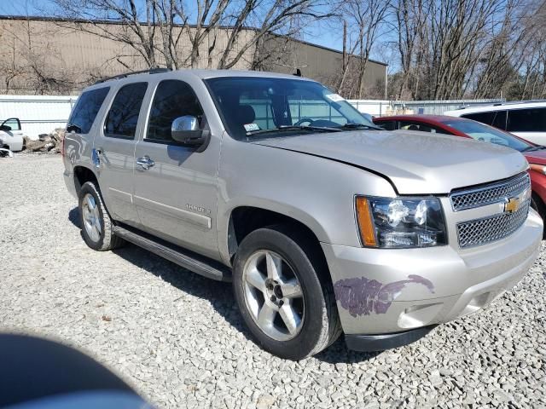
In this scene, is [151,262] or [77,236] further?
[77,236]

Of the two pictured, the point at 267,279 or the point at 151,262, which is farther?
the point at 151,262

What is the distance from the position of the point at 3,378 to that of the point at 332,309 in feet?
5.67

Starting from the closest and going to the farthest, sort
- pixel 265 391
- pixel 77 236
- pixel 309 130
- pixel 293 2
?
pixel 265 391, pixel 309 130, pixel 77 236, pixel 293 2

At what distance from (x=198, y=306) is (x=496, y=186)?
2.48 m

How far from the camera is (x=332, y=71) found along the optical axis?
4512 centimetres

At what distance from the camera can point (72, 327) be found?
3508mm

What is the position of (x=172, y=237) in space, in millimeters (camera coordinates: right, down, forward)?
(-862, 282, 3846)

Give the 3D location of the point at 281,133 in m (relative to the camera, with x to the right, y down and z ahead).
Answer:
(0.06, -0.53, 3.32)

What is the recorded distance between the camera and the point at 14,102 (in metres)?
20.5

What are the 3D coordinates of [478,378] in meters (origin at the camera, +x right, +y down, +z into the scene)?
(1.27, 1.08, 2.77)

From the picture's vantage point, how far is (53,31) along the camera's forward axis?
83.9 ft

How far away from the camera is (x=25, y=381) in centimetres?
134

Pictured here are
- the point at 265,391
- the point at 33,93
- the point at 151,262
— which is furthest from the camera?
the point at 33,93

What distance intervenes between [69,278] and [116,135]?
5.02 ft

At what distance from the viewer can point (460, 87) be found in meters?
34.9

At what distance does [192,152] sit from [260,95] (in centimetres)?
77

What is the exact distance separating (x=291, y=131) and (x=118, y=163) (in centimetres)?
194

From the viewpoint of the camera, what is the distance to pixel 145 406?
1402 millimetres

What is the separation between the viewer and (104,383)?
144cm

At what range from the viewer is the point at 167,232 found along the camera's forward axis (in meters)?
3.88

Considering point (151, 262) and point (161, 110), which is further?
point (151, 262)

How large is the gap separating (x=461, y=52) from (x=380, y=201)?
34.5 meters
